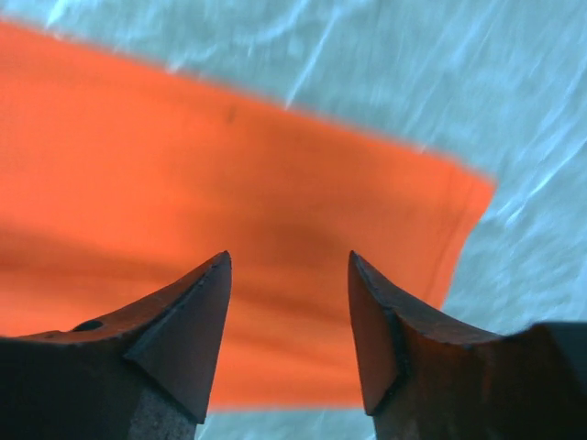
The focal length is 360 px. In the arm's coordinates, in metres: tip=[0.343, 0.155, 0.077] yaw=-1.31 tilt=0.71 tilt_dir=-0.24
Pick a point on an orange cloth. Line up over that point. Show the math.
Orange cloth: pixel (139, 170)
Going straight down, the gripper lands at: (251, 224)
Error right in the picture ≈ -0.054 m
Error up in the picture ≈ 0.034 m
Picture right, in the arm's axes = (cos(yaw), sin(yaw)) = (cos(-1.31), sin(-1.31)) = (0.258, -0.966)
Picture up, in the arm's axes = (-sin(yaw), cos(yaw)) = (0.966, 0.258)
Move = error right × picture right + error up × picture up = -0.054 × (0.258, -0.966) + 0.034 × (0.966, 0.258) = (0.019, 0.061) m
Goal = tip + move = (0.343, 0.155) + (0.019, 0.061) = (0.362, 0.216) m
Distance to move = √(0.019² + 0.061²) = 0.064 m
Lined up before the move (within 0.02 m)? 0.064 ≥ 0.02, so no
